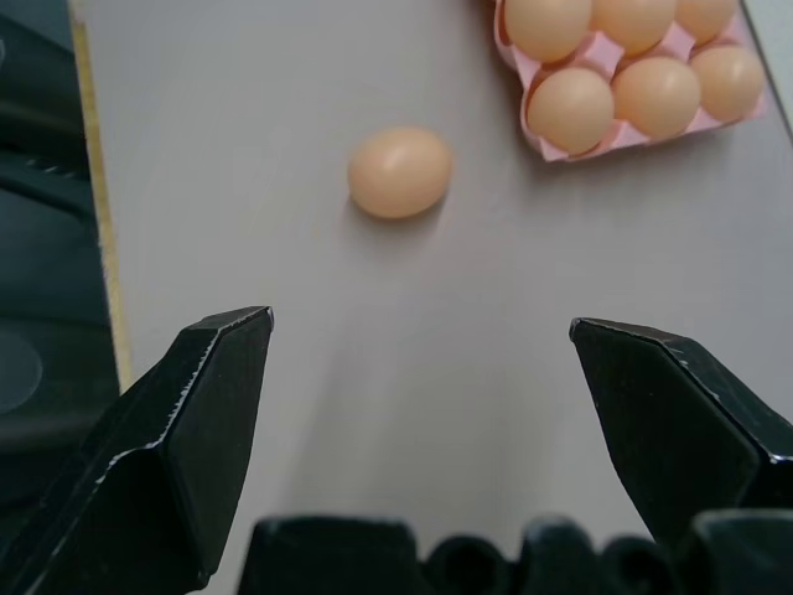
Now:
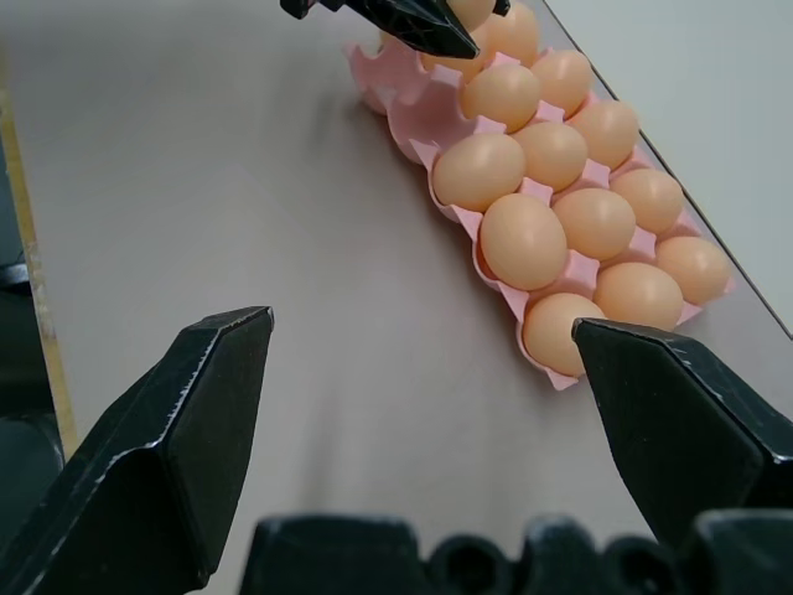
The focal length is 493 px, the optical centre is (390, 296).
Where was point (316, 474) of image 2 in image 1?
[305, 188]
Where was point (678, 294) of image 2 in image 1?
[697, 92]
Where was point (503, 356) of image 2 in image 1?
[506, 135]
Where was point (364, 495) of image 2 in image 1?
[346, 215]
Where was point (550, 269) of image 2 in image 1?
[569, 38]
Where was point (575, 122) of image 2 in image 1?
out of view
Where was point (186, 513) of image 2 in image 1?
on the gripper
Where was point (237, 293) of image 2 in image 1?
[260, 19]
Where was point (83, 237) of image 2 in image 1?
out of view
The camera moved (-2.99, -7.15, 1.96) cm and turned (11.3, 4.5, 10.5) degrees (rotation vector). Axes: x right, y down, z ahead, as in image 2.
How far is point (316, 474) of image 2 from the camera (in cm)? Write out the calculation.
Same point in image 1: (305, 188)
Lens distortion: small
With the camera's turn undone = (305, 188) rotated by (-11.3, -4.5, -10.5) degrees = (257, 306)
Disparity in y = 306 - 474 = -168 px
Pixels from centre = 306 - 296 = 10 px
Depth = (focal length · move down - pixels from centre · move ahead) / disparity = (493 · (-7.15) - 10 · 1.96) / (-168) = (-3524.95 - 19.6) / (-168) = -3544.55 / (-168) = 21.1 cm
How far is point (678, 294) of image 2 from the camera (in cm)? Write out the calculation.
Same point in image 1: (697, 92)
Lens distortion: small
With the camera's turn undone = (697, 92) rotated by (-11.3, -4.5, -10.5) degrees = (599, 161)
Disparity in y = 161 - 294 = -133 px
Pixels from centre = 161 - 296 = -135 px
Depth = (focal length · move down - pixels from centre · move ahead) / disparity = (493 · (-7.15) - (-135) · 1.96) / (-133) = (-3524.95 - (-264.6)) / (-133) = -3260.35 / (-133) = 24.5 cm
